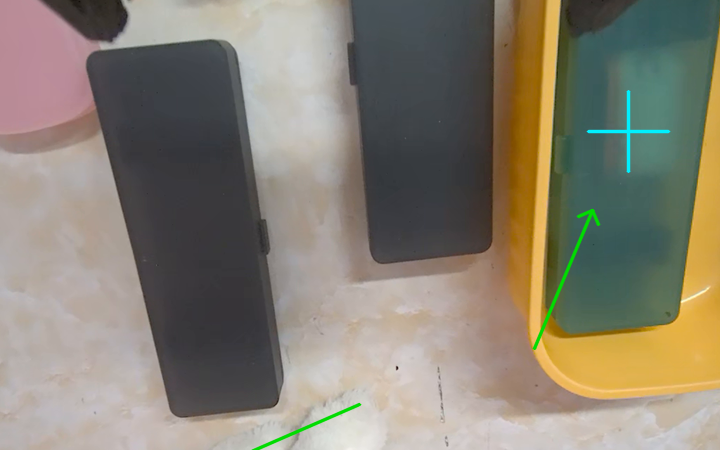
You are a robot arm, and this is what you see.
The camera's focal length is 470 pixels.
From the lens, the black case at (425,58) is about 24 cm away.
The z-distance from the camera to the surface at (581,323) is 28 cm.
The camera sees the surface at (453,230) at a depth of 26 cm.
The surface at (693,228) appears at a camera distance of 29 cm.
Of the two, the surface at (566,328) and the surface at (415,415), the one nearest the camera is the surface at (566,328).
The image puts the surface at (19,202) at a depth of 27 cm.
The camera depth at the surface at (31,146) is 26 cm.
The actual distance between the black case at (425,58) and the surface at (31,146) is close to 22 cm.
